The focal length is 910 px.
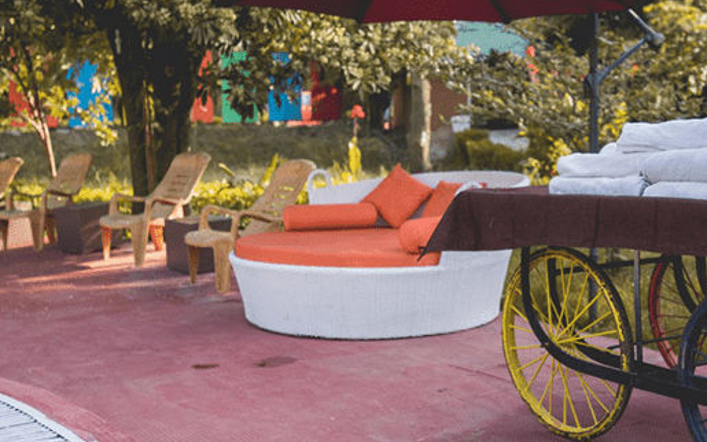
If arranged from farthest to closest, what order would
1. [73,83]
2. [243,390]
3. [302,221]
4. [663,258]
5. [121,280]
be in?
[73,83] > [121,280] > [302,221] > [243,390] > [663,258]

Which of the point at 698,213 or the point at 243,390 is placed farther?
the point at 243,390

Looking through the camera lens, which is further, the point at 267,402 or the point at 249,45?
the point at 249,45

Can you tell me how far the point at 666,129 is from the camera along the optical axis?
3429mm

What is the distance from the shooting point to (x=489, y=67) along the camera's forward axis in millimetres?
10136

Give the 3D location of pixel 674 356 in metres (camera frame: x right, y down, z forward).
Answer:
(1.69, 0.71, 4.68)

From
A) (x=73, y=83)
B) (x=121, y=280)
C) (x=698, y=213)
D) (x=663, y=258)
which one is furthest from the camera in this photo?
(x=73, y=83)

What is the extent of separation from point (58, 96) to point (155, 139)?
4022mm

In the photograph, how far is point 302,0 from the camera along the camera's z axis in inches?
255

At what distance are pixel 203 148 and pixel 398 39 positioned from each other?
1140 cm

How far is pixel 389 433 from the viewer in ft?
13.0

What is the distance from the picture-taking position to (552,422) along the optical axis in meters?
3.81

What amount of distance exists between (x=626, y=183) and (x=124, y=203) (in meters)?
8.16

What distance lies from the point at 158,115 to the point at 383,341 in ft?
18.8

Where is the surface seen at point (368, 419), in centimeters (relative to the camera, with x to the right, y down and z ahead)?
(7, 90, 415)

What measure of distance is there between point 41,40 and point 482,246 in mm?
7430

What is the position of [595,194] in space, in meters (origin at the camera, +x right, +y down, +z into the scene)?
(0.91, -0.10, 3.37)

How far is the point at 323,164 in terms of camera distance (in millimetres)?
19349

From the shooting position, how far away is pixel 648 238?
303cm

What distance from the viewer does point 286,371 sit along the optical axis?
200 inches

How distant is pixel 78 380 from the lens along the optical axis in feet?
16.5

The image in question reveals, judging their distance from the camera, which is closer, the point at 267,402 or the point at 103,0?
the point at 267,402

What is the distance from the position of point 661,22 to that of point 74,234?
6748 millimetres
